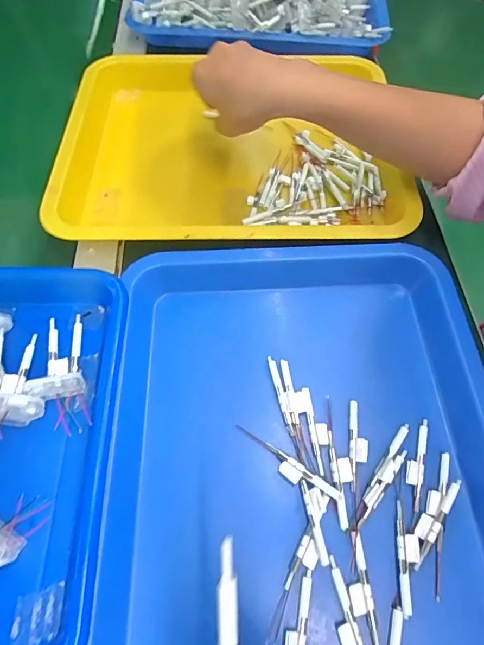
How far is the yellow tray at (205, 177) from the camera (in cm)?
42.1
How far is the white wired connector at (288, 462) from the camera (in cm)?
27.6
